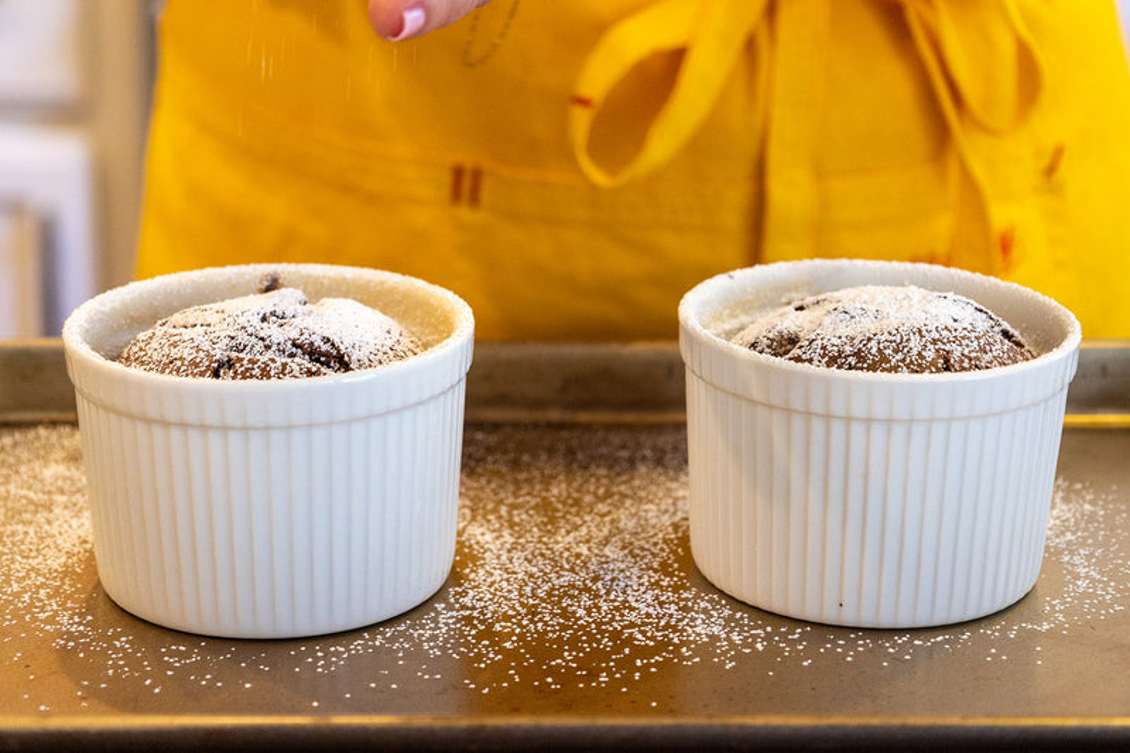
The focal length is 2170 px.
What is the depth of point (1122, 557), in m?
0.53
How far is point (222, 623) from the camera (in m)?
0.49
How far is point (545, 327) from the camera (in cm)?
64.7
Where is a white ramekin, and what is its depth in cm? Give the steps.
Pixel: (271, 465)
Edge pixels: (88, 468), (458, 459)
Size in the image = sqrt((458 - 88)^2 + (468 - 459)^2) = 370 px
Actual size: about 8.3 cm
Distance from the camera = focal length * actual size / size in the image = 2170 * 8.3 / 370 = 48.7 cm
